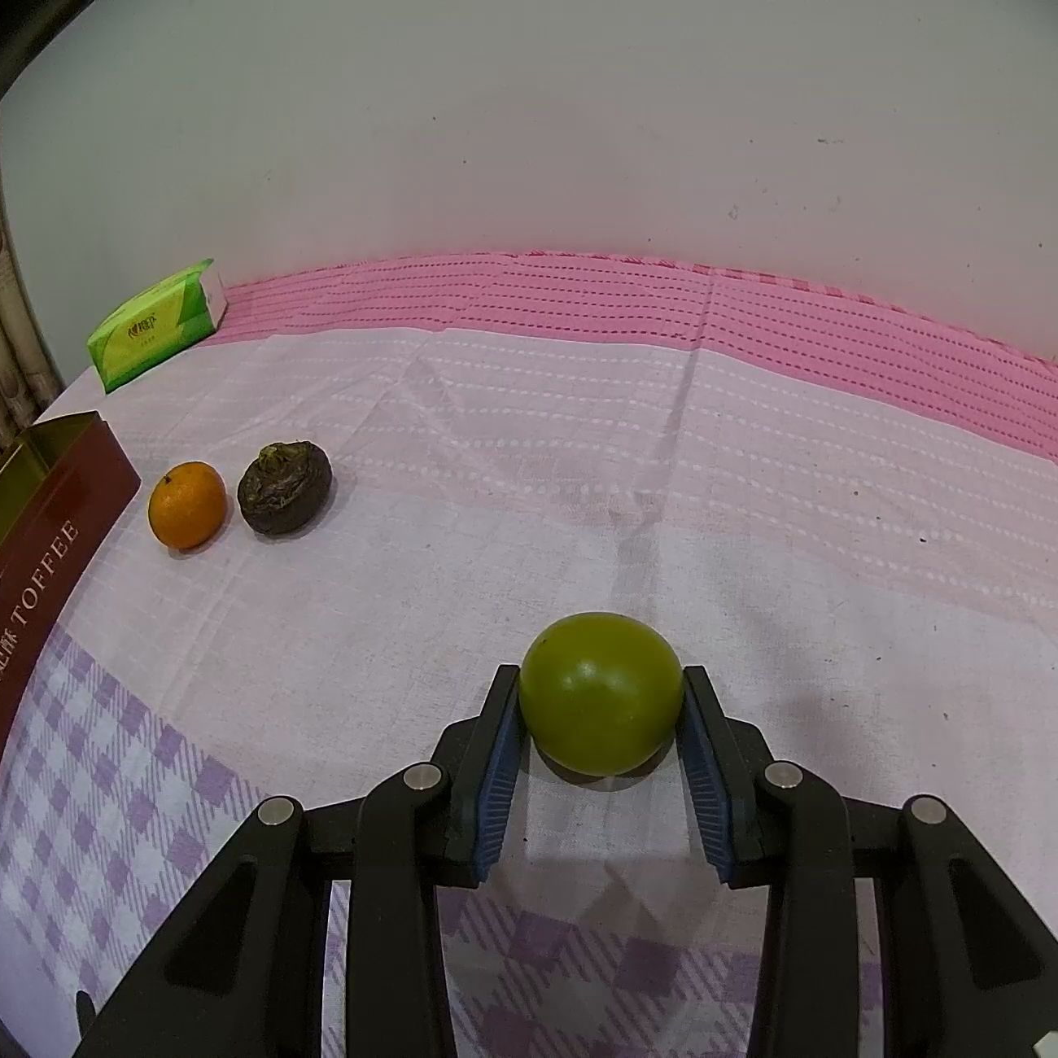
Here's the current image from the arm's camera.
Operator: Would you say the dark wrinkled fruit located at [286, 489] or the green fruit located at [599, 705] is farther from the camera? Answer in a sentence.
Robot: Out of the dark wrinkled fruit located at [286, 489] and the green fruit located at [599, 705], the one further from the camera is the dark wrinkled fruit.
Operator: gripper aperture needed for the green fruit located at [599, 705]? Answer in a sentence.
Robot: From the image, the width of the green fruit located at [599, 705] is estimated at 3.6 centimetres.
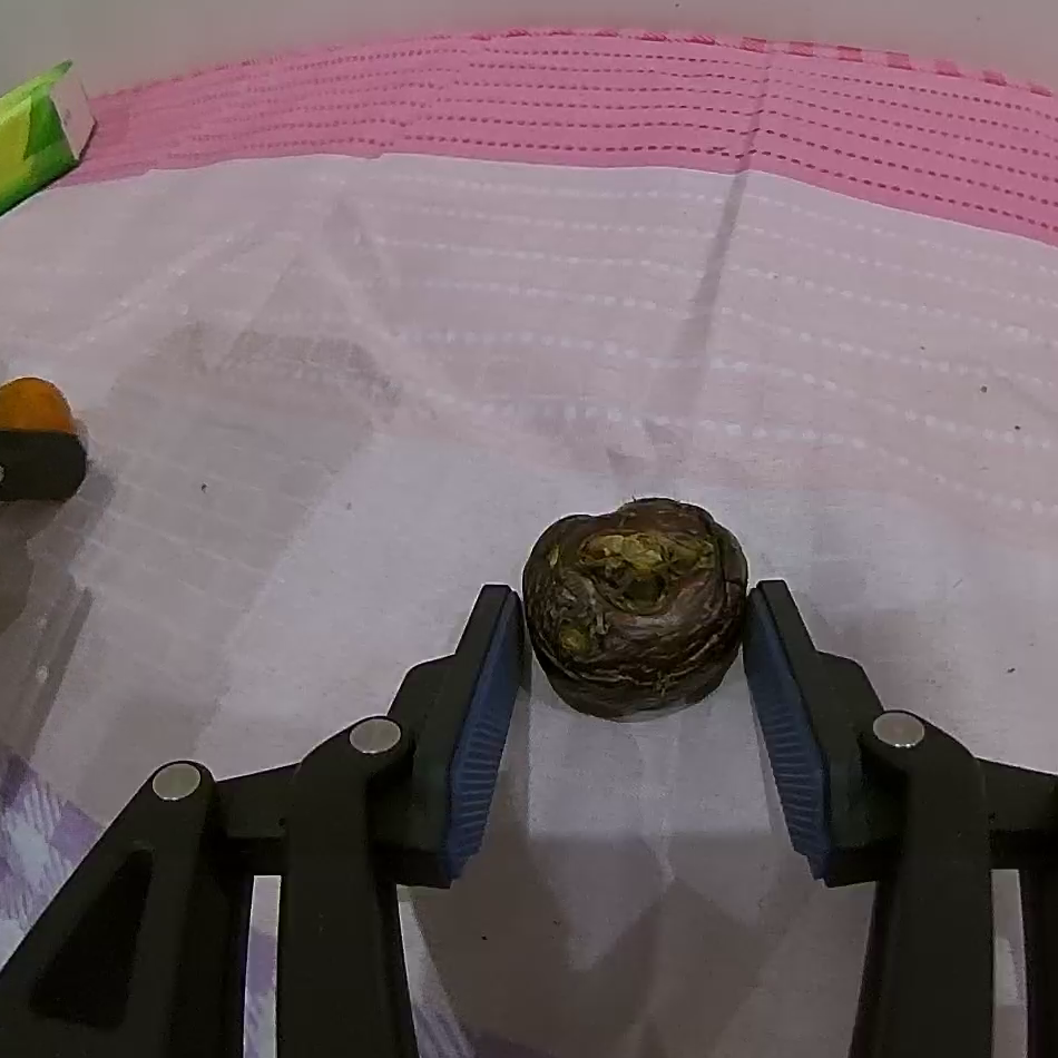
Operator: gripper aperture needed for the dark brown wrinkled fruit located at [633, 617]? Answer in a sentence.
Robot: From the image, the width of the dark brown wrinkled fruit located at [633, 617] is estimated at 3.8 centimetres.
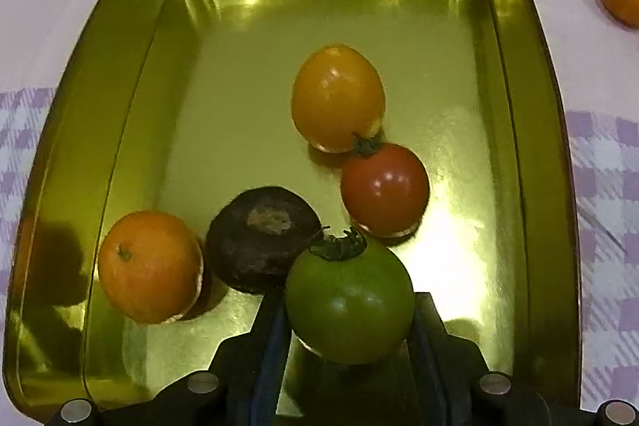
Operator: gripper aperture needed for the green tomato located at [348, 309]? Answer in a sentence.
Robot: From the image, the width of the green tomato located at [348, 309] is estimated at 3.4 centimetres.
